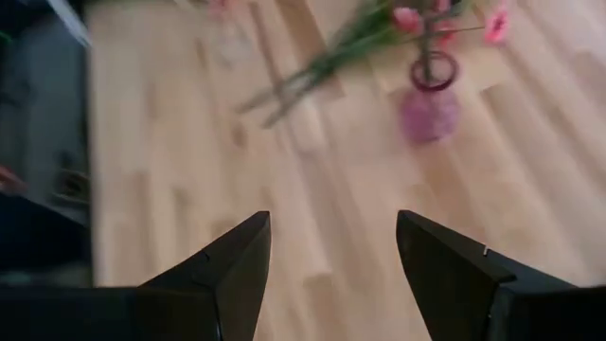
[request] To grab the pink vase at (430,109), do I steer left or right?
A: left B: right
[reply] B: right
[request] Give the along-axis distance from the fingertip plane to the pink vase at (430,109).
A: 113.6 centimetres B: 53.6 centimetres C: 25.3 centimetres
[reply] C: 25.3 centimetres
